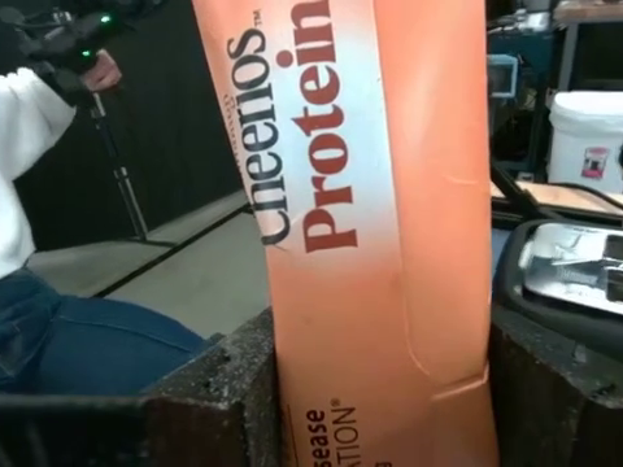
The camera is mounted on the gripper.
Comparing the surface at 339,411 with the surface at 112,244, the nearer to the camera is the surface at 339,411.
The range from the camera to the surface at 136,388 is 56.2 cm.
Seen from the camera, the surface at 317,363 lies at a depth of 7.7 cm.
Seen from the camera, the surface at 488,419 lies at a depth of 8.0 cm.
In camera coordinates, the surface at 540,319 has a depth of 22.7 cm.
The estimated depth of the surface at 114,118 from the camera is 207.7 cm.
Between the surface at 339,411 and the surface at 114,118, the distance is 228.6 cm.
